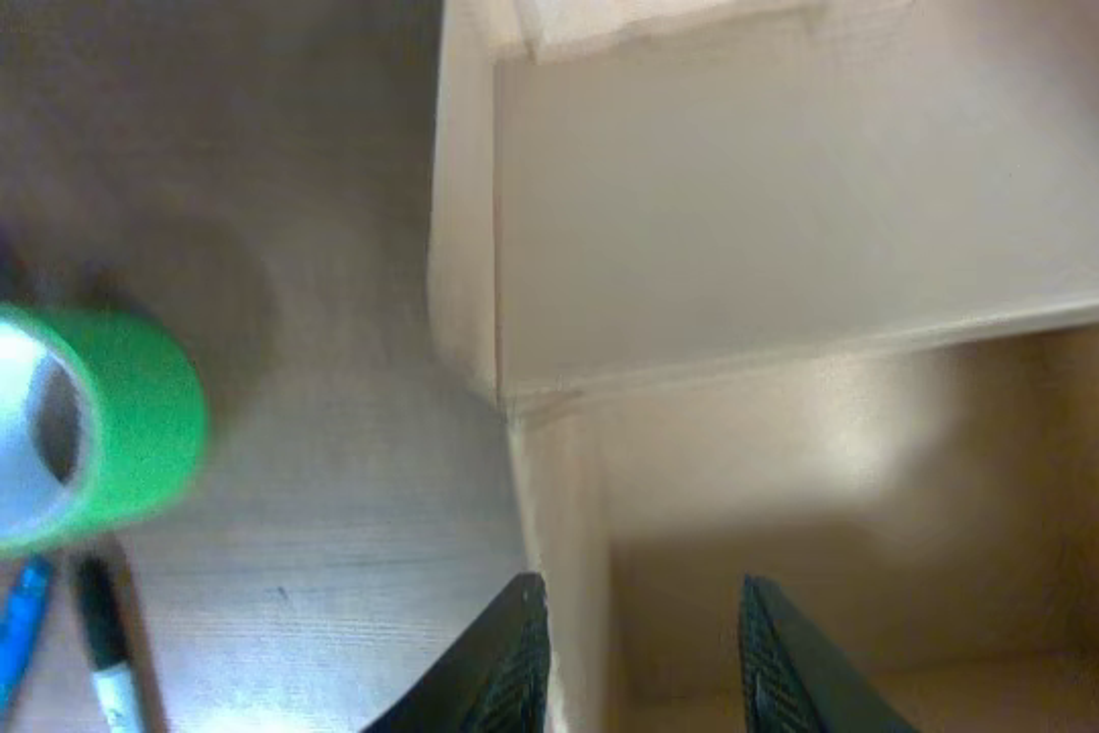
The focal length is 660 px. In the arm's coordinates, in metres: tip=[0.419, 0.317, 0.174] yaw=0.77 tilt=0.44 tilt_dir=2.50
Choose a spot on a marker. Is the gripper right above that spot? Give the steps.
Marker: at (96, 603)
Where the gripper would land: (679, 451)
Error right in the picture ~ -0.254 m
Error up in the picture ~ -0.069 m
Picture right, in the arm's axes = (cos(yaw), sin(yaw)) = (cos(0.77), sin(0.77)) = (0.718, 0.696)
Picture up, in the arm's axes = (-sin(yaw), cos(yaw)) = (-0.696, 0.718)
Move = error right * picture right + error up * picture up = -0.254 * (0.718, 0.696) + (-0.069) * (-0.696, 0.718) = (-0.134, -0.226) m
Goal = tip + move = (0.419, 0.317) + (-0.134, -0.226) = (0.285, 0.091) m
Distance to move = sqrt((-0.134)**2 + (-0.226)**2) = 0.263 m
Lined up (within 0.02 m)? 0.263 >= 0.02, so no
